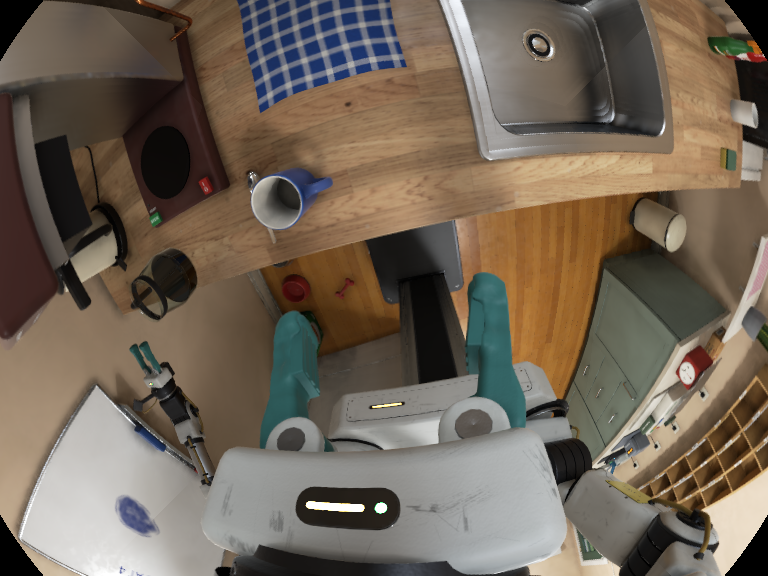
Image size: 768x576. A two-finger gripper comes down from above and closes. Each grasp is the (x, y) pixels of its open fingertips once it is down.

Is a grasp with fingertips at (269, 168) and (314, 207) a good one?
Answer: Yes

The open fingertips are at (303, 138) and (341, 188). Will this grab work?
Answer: No

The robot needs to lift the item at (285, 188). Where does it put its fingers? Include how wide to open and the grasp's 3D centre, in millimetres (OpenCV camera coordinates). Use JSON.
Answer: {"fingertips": [[269, 170], [308, 215]], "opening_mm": 90, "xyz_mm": [-137, -136, 354]}

